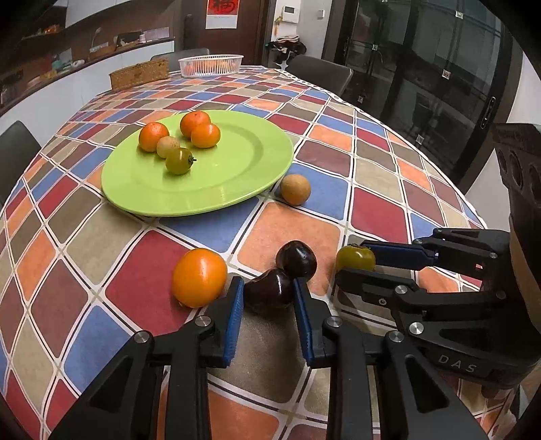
Q1. Of the two, the spot at [236, 66] and the spot at [310, 150], which is closest to the camera?
A1. spot at [310, 150]

Q2. How far away does the spot at [222, 375] sit from the point where this was shot, in millimeters? Just the number.
A2. 93

Q3. Identify the one closer to the camera: the spot at [417, 158] or the spot at [335, 336].
A3. spot at [335, 336]

